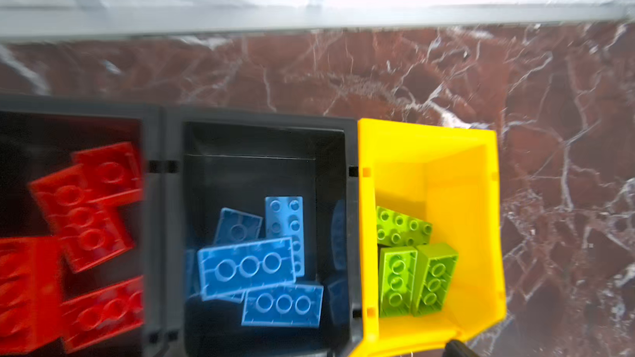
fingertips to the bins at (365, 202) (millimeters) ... 104
